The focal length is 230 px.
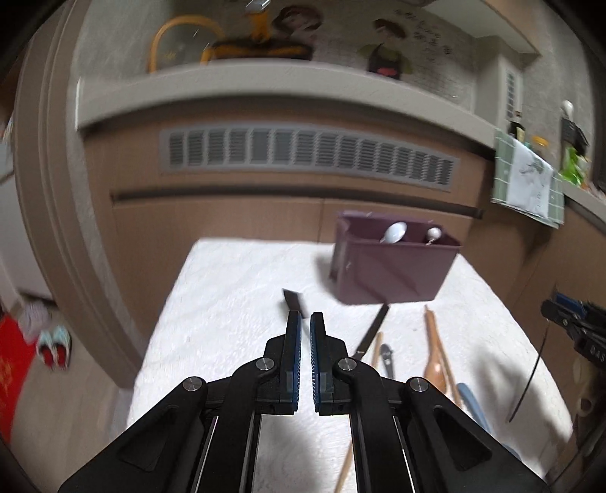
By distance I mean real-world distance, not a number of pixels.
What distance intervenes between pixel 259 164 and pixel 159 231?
0.799 ft

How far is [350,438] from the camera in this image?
16.4 centimetres

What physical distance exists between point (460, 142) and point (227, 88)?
0.46 metres

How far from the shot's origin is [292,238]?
17.82 inches

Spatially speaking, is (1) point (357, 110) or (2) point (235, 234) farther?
(2) point (235, 234)

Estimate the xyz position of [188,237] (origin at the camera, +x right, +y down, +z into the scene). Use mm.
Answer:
(-229, -37, 422)

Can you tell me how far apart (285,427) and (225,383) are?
6.04 inches

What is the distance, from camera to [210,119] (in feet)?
1.03

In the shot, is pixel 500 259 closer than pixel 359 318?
No

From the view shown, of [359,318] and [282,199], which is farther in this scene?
[282,199]

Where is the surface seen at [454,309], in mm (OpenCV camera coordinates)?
(250, 87, 321)

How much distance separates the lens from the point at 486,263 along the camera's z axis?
565 mm

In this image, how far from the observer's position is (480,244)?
0.52 m

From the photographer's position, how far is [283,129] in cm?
34.1

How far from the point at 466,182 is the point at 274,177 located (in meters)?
0.43

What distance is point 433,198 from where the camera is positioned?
0.44 meters

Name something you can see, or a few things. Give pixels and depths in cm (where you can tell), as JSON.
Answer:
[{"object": "wooden spoon", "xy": [436, 349], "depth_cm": 24.5}, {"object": "small black spatula", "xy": [294, 300]}, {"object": "purple utensil holder", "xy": [394, 262], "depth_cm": 28.5}, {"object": "white towel", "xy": [227, 296], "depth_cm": 31.1}]

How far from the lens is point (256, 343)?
252 millimetres
